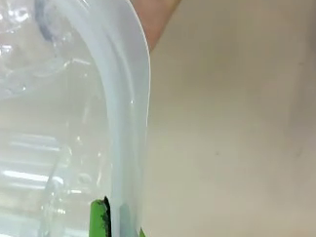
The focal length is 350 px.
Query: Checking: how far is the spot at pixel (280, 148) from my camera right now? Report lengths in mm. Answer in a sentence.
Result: Relative to the camera, the spot at pixel (280, 148) sits at a depth of 349 mm.
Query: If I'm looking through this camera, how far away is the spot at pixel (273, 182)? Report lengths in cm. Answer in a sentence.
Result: From where the picture was taken, the spot at pixel (273, 182) is about 37.4 cm away.
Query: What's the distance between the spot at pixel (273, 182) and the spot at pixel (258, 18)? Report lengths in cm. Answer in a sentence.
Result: The distance of the spot at pixel (273, 182) from the spot at pixel (258, 18) is about 18.3 cm.
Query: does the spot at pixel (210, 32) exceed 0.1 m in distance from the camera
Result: Yes
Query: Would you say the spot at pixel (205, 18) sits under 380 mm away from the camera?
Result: Yes
